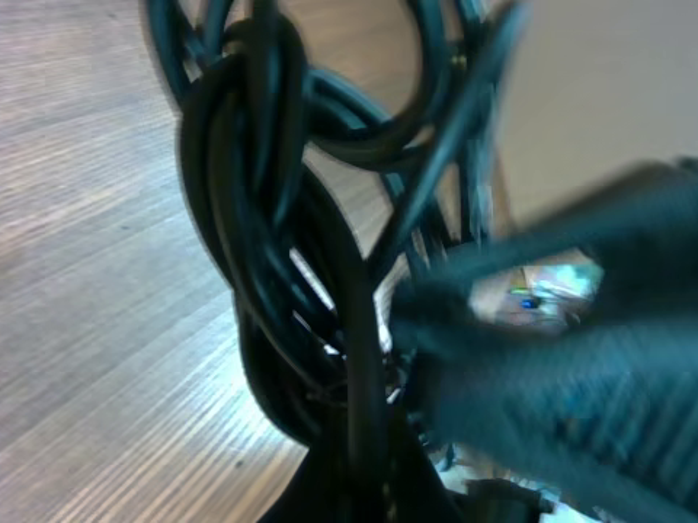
Tell me how far into the scene the surface at (329, 183) sits, measured from the camera. Measure in cm. Digits only.
43.6
Tell me how far into the scene the surface at (124, 48) sits, measured from the camera. Measure in cm. Digits only.
29.1
Tell me how far into the scene the surface at (108, 153) sits, measured from the camera. Measure in cm. Digits only.
28.2
Tell me how far into the scene the surface at (256, 140) sits, measured from the camera. Measure in cm. Digits only.
9.0
Tell me how far into the scene the surface at (79, 74) sits, measured from the camera. Measure in cm. Digits only.
27.1
